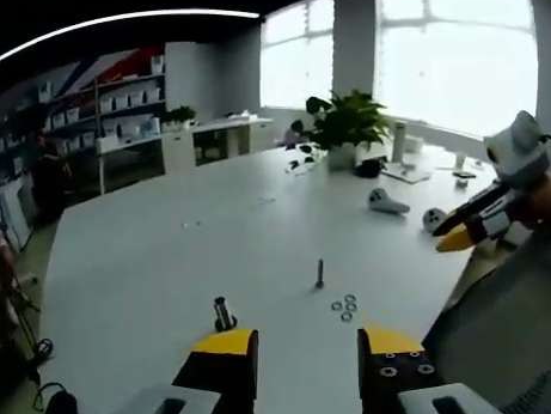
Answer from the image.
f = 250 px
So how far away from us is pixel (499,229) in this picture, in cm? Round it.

20 centimetres

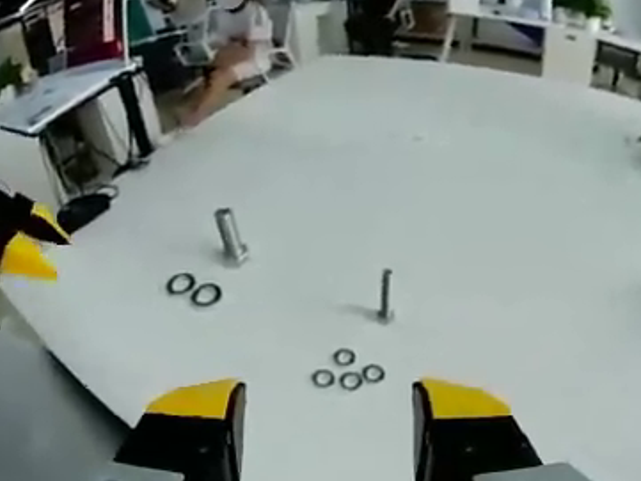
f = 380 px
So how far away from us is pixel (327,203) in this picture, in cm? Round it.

50 centimetres

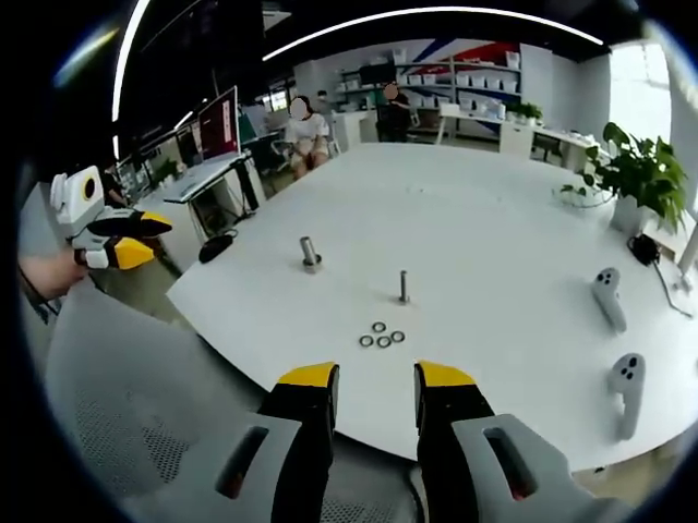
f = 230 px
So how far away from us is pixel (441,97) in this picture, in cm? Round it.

398 centimetres

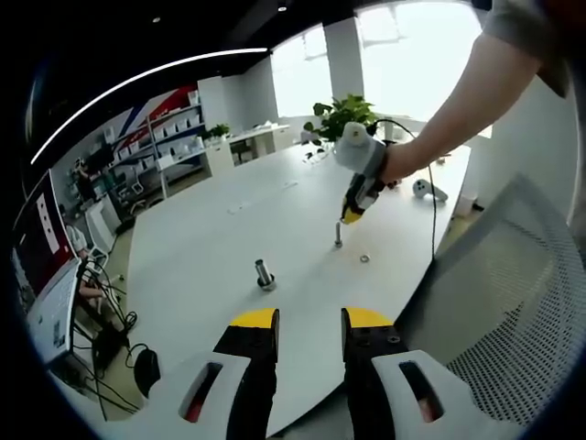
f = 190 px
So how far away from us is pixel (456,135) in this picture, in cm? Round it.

20 centimetres

